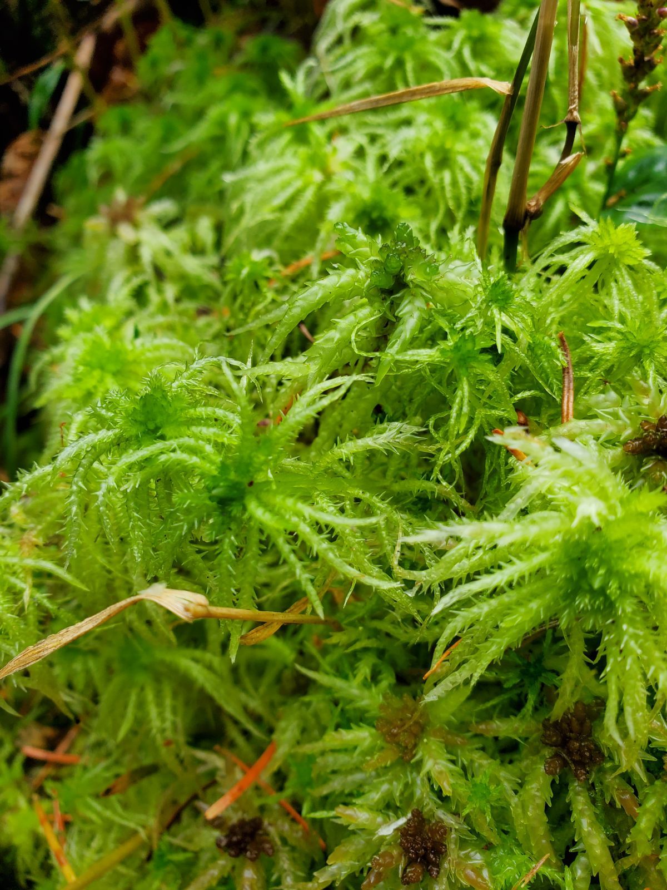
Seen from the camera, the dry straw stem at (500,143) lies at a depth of 0.099 m.
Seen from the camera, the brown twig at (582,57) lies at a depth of 0.111 m.
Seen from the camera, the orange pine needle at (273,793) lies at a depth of 0.103 m.
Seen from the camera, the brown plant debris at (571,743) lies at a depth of 0.088 m.
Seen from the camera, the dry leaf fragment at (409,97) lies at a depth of 0.108 m.
